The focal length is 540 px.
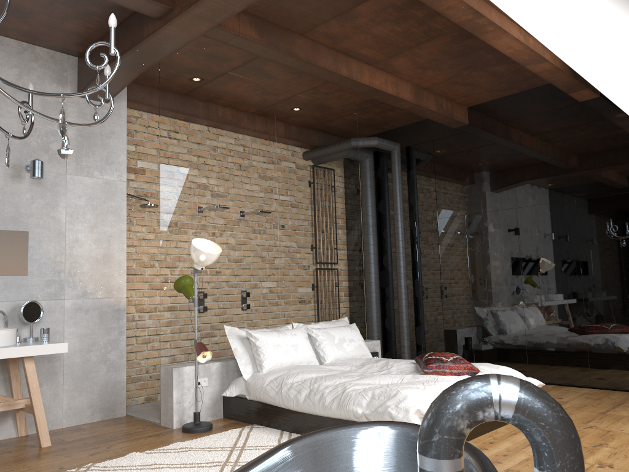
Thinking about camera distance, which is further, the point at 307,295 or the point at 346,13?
the point at 307,295

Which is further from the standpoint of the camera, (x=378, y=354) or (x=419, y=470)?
(x=378, y=354)

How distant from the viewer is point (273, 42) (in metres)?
4.58

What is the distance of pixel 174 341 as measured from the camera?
4.85m

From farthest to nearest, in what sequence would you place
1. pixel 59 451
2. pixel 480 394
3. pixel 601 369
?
pixel 601 369 → pixel 59 451 → pixel 480 394

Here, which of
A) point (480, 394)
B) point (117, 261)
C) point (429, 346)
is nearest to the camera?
point (480, 394)

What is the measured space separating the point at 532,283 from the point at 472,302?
0.79m

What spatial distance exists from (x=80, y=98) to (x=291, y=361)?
124 inches

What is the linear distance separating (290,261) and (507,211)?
267 centimetres

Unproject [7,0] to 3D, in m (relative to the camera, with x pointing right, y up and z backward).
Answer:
(-1.44, 1.10, -2.54)

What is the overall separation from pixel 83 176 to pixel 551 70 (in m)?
4.46

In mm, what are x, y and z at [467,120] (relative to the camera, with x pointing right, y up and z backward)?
(1938, 1464, -6889)

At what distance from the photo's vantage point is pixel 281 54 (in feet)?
15.4

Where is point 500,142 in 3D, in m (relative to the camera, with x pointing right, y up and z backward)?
(2.25, 1.12, -6.57)

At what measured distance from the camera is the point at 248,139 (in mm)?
5682

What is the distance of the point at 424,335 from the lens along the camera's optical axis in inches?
283

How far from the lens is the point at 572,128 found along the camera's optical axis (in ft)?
19.7

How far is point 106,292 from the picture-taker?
5096 mm

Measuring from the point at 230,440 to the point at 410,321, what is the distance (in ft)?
12.6

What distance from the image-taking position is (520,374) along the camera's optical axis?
468 cm

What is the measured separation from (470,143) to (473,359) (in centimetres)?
268

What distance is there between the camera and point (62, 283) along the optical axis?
4820 mm
